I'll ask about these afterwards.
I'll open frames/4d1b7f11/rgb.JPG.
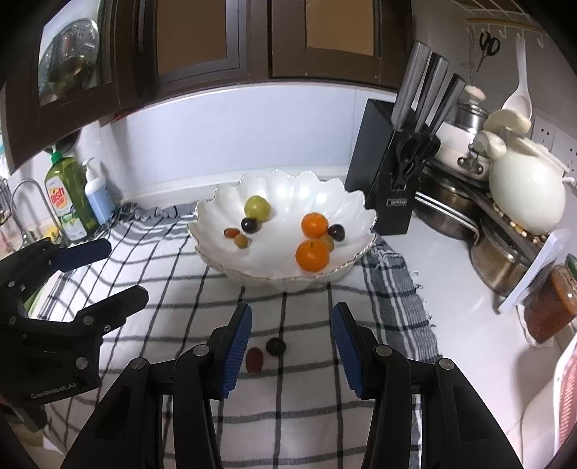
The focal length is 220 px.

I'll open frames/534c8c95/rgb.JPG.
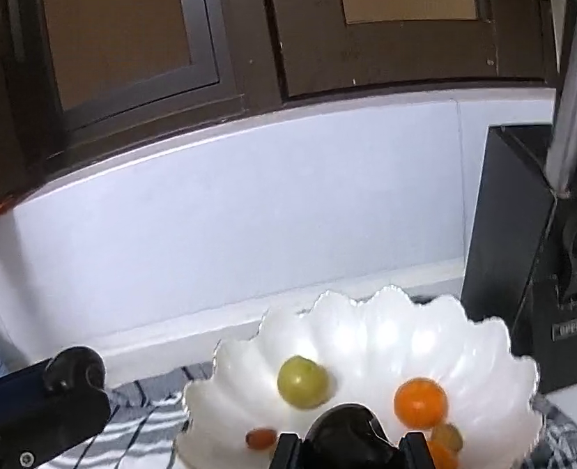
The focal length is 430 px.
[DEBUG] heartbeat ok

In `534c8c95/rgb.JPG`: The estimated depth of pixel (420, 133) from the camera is 43.1 cm.
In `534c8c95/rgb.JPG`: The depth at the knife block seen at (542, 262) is 28.4 cm.
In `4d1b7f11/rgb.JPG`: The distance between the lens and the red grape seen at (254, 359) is 21.4 cm.
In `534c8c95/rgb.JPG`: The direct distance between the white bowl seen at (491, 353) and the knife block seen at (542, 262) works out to 9.3 cm.
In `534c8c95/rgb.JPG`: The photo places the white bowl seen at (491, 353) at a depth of 32.4 cm.
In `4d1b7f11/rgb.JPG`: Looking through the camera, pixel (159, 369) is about 6.6 cm away.
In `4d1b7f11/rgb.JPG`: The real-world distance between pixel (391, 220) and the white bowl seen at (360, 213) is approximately 7.0 cm.
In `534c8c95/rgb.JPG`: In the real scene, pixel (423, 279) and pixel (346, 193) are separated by 13.5 cm, point to point.
